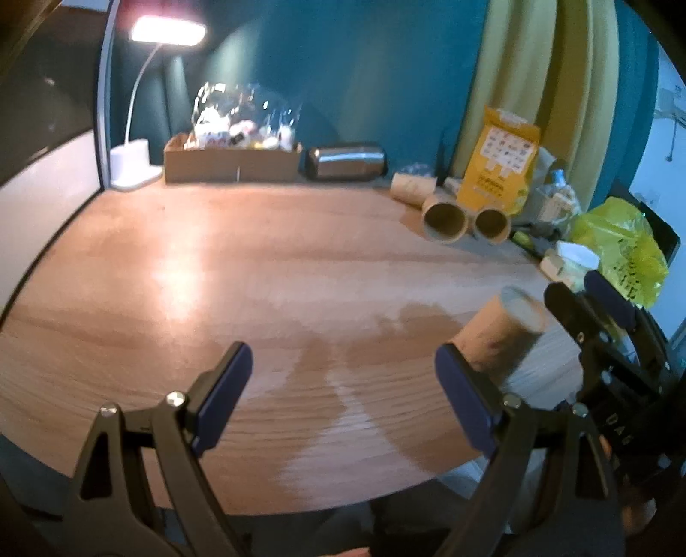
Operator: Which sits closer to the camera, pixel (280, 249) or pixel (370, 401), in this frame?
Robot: pixel (370, 401)
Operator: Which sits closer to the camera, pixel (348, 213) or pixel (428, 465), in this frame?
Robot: pixel (428, 465)
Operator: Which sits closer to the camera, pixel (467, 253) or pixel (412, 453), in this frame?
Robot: pixel (412, 453)
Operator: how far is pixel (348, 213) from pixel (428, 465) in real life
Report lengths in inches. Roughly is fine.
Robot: 14
